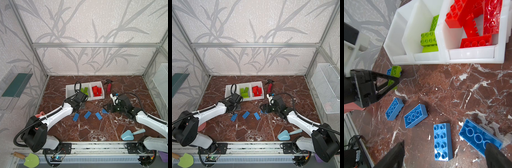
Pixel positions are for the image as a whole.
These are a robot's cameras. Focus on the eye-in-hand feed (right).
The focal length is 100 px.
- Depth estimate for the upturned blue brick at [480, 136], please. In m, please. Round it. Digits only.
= 0.17
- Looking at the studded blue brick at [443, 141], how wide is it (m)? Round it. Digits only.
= 0.04
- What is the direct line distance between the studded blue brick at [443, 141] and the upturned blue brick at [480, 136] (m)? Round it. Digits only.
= 0.07
